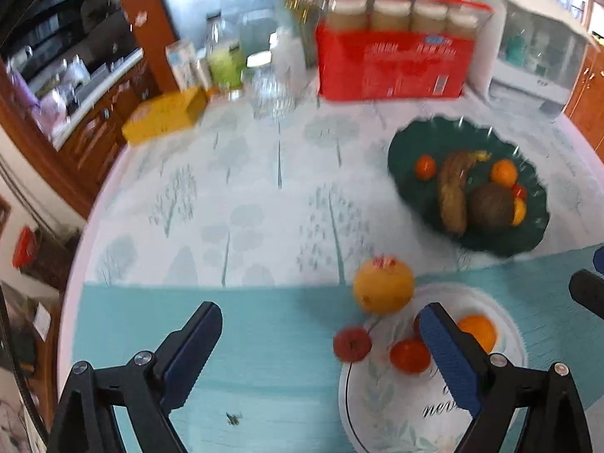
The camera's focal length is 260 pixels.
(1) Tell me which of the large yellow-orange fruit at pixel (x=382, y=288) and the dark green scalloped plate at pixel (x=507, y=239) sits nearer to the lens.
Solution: the large yellow-orange fruit
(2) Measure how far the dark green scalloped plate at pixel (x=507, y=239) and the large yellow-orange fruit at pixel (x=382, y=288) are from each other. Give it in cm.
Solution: 18.2 centimetres
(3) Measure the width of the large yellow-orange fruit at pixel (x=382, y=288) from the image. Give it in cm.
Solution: 5.3 centimetres
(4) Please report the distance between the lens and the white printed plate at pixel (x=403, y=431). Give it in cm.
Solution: 17.5 centimetres
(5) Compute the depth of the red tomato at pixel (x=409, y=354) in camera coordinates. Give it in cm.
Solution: 19.0 centimetres
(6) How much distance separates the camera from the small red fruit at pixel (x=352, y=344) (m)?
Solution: 0.200 metres
